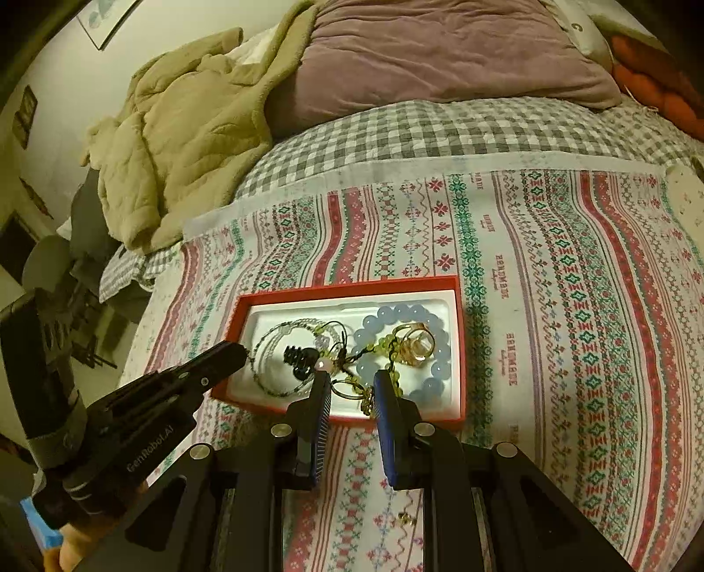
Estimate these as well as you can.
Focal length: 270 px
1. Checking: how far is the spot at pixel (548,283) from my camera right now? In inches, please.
7.2 in
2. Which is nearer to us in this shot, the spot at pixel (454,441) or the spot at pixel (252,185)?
The spot at pixel (454,441)
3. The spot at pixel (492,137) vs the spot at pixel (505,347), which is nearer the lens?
The spot at pixel (505,347)
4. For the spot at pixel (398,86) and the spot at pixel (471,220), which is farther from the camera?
The spot at pixel (398,86)
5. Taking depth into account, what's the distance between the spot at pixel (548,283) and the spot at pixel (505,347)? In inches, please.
2.7 in
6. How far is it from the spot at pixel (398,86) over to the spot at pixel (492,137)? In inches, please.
9.9 in
